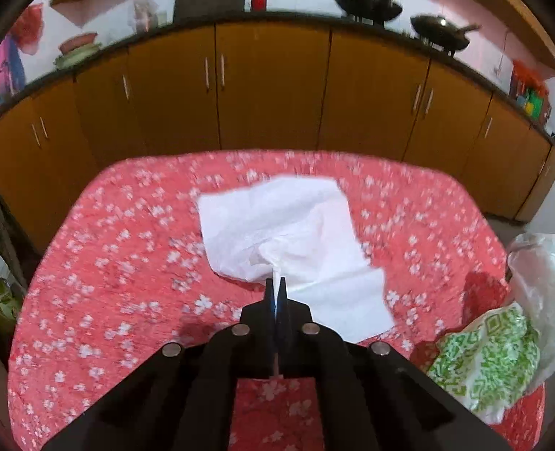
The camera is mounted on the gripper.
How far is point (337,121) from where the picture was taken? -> 74.3 cm
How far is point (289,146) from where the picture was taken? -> 83.5 cm
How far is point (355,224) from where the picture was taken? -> 18.7 cm
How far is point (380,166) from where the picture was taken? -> 25.3 cm
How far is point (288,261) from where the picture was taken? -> 14.5 cm
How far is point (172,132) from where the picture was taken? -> 79.6 cm
